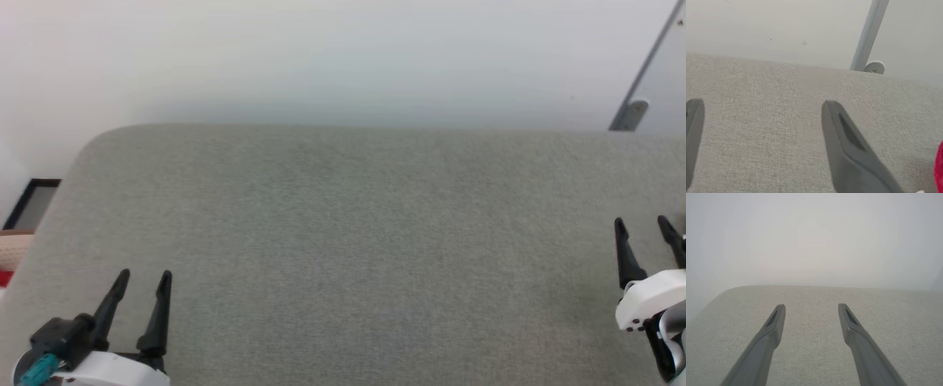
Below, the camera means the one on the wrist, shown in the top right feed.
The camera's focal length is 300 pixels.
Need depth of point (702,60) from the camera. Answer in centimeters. Around 35.5 centimetres.
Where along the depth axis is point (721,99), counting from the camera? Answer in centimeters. Around 29.9 centimetres.
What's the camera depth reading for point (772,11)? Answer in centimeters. Around 51.3 centimetres.
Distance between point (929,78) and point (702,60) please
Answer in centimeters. Around 54.2 centimetres.
